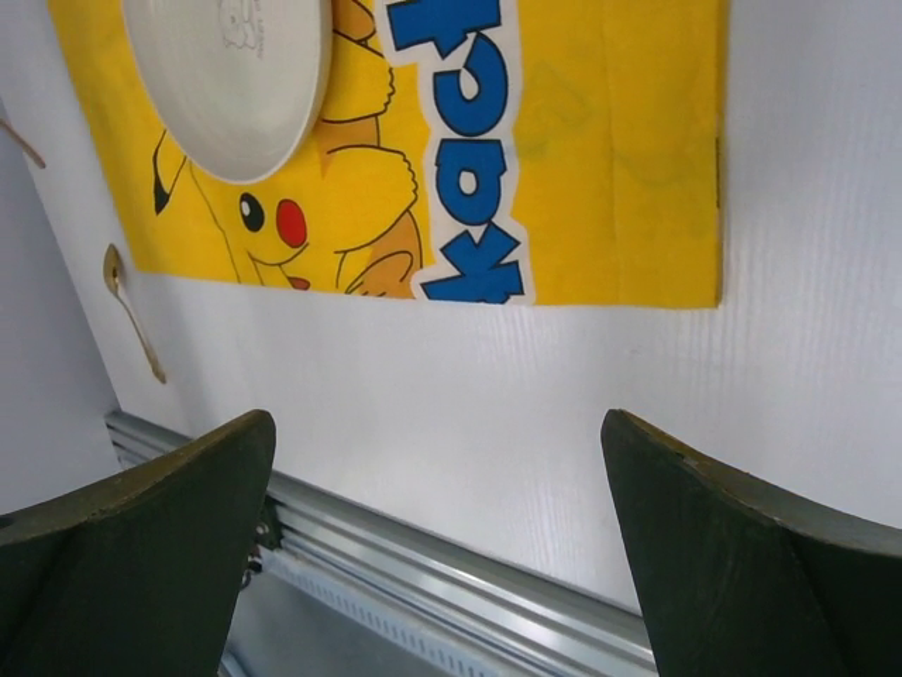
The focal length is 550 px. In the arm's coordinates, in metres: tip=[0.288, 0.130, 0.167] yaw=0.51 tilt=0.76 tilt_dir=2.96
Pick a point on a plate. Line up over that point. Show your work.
Plate: at (233, 71)
Where the gripper would land: (630, 281)
Error right in the image ≈ -0.280 m
Error up in the image ≈ 0.095 m
Image right, in the arm's axes = (cos(yaw), sin(yaw)) = (cos(0.51), sin(0.51)) = (0.873, 0.488)
Image up, in the arm's axes = (-sin(yaw), cos(yaw)) = (-0.488, 0.873)
Move = error right × image right + error up × image up = -0.280 × (0.873, 0.488) + 0.095 × (-0.488, 0.873) = (-0.291, -0.054) m
New position = tip + move = (0.288, 0.130) + (-0.291, -0.054) = (-0.003, 0.076) m
Distance to move = √((-0.291)² + (-0.054)²) = 0.296 m
Lined up to begin with (within 0.02 m)? 0.296 ≥ 0.02, so no
